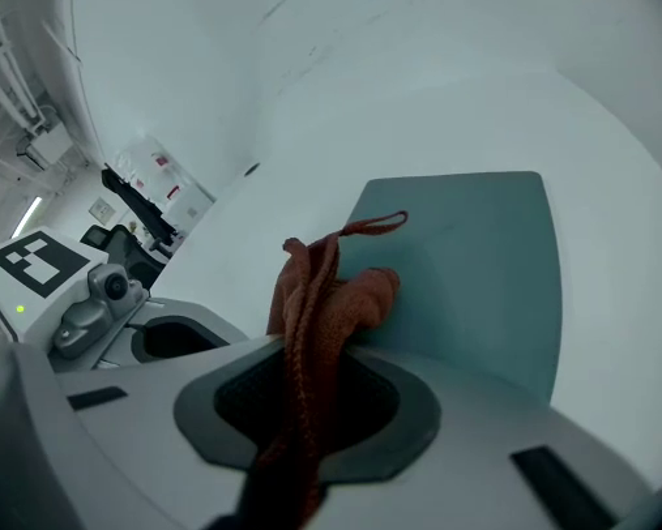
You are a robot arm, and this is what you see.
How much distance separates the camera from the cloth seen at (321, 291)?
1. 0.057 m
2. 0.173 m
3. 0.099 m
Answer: 3. 0.099 m
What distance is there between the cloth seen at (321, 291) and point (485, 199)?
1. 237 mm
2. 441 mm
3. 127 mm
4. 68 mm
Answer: 3. 127 mm
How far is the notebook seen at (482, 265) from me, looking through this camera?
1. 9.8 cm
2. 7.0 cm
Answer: 1. 9.8 cm
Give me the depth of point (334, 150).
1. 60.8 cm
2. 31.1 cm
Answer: 2. 31.1 cm
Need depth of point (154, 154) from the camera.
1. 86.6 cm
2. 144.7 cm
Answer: 1. 86.6 cm
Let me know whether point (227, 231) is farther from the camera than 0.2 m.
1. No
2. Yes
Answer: 2. Yes
